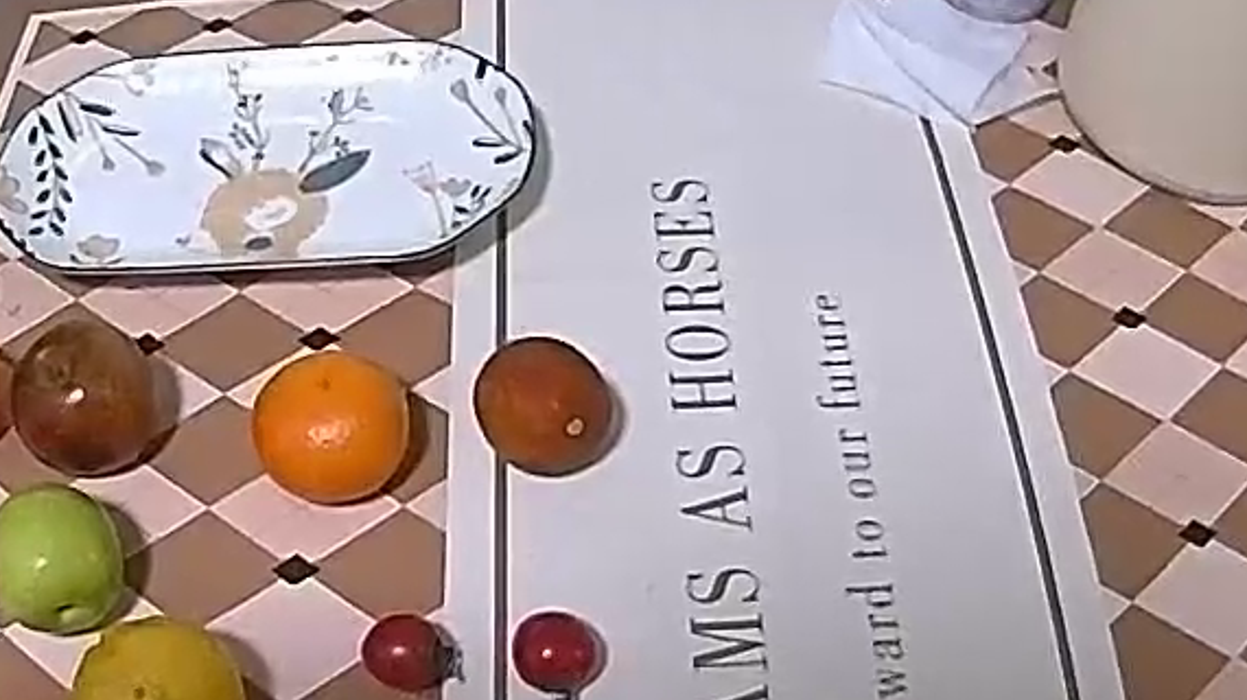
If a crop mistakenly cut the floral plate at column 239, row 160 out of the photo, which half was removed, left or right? left
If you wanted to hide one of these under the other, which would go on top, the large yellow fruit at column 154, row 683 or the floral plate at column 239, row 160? the floral plate
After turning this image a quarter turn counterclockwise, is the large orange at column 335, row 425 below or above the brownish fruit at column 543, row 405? below
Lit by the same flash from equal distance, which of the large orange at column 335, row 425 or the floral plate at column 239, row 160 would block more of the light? the floral plate
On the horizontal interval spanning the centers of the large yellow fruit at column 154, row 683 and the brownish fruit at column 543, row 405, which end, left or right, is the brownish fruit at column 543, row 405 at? right
